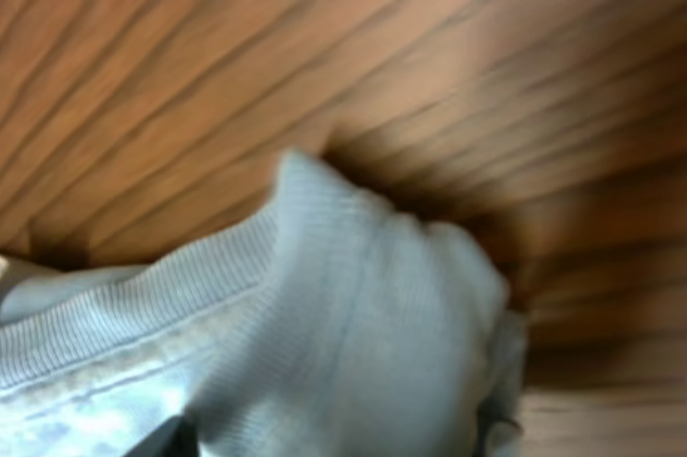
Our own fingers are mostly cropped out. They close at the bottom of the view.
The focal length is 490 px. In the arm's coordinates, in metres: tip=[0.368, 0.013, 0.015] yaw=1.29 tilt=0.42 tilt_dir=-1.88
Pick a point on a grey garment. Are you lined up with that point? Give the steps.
Grey garment: pixel (315, 329)
Where the gripper would land: (298, 442)
Offset right in the image ≈ 0.000 m
Offset up in the image ≈ 0.022 m
Image right, in the arm's axes = (cos(yaw), sin(yaw)) = (cos(1.29), sin(1.29)) = (0.277, 0.961)
Image up, in the arm's axes = (-sin(yaw), cos(yaw)) = (-0.961, 0.277)
Move = offset right × image right + offset up × image up = 0.000 × (0.277, 0.961) + 0.022 × (-0.961, 0.277) = (-0.021, 0.006) m
Goal = tip + move = (0.368, 0.013) + (-0.021, 0.006) = (0.347, 0.019) m
Length of the move = √((-0.021)² + 0.006²) = 0.022 m
Lined up (within 0.02 m)? 0.022 ≥ 0.02, so no
